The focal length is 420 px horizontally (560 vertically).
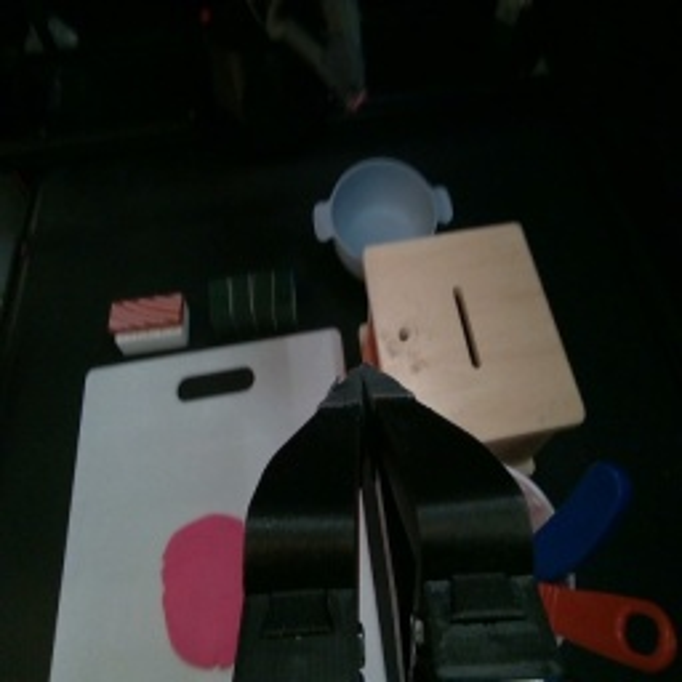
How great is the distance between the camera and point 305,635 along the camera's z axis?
6.8cm

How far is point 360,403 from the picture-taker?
0.114 m

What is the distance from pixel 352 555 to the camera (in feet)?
0.234

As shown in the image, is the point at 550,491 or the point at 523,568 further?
the point at 550,491

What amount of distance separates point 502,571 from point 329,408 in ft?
0.168

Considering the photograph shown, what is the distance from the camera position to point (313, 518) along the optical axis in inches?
2.89

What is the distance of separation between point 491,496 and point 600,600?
201 millimetres

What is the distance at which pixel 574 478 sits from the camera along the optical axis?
370 millimetres

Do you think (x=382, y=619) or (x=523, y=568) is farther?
(x=382, y=619)

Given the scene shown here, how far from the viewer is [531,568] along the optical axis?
0.072m

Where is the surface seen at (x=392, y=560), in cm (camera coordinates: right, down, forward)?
(1.4, 4.3, 10.9)

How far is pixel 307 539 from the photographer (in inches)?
2.82

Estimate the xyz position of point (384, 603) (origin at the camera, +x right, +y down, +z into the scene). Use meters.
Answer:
(0.037, 0.155, 0.329)

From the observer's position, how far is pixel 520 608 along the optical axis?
0.228 ft

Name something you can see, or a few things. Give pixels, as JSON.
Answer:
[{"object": "blue-grey bowl", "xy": [387, 209]}, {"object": "small toy", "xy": [150, 321]}, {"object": "dark sushi roll", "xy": [262, 294]}]

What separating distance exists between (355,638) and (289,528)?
17 millimetres
